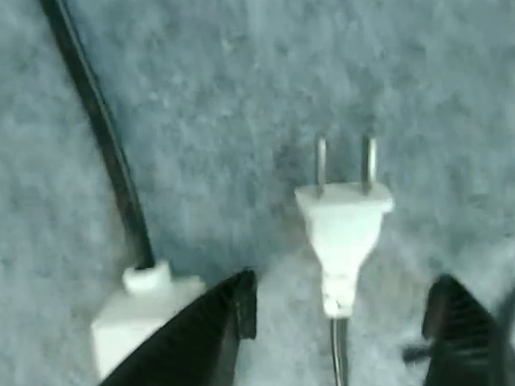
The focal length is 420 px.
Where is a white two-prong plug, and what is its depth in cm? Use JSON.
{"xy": [342, 212], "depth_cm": 10.6}
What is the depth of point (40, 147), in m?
0.103
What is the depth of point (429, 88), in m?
0.104
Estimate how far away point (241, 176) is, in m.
0.109
